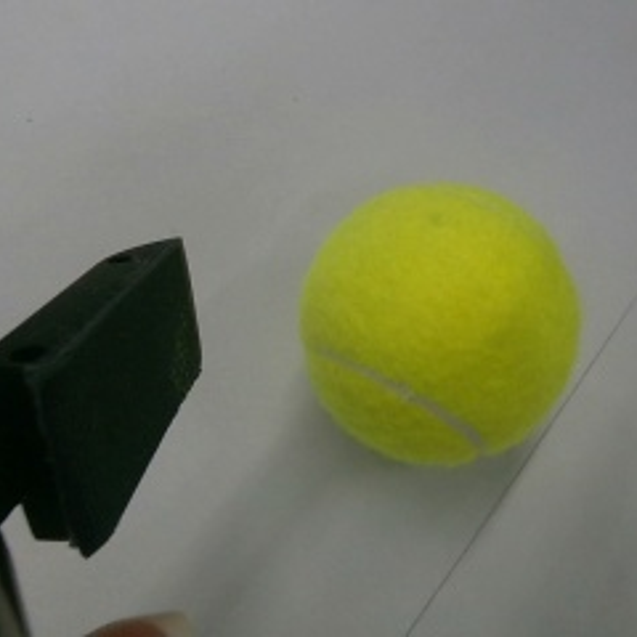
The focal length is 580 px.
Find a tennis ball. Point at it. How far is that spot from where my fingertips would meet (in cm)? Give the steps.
Where the fingertips would meet: at (431, 293), depth ≈ 10.8 cm
Tennis ball: at (439, 303), depth ≈ 11.1 cm
Forward = object depth − fingertip depth = 11.1 − 10.8 = 0.3 cm
Right of the fingertips ≈ 0.2 cm
Down from the fingertips ≈ 0.2 cm
Total distance = √(forward² + right² + down²) = √(0.3² + 0.2² + 0.2²) = 0.4 cm
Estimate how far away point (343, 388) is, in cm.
12.2
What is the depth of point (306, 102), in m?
0.20
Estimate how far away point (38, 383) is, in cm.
6.2
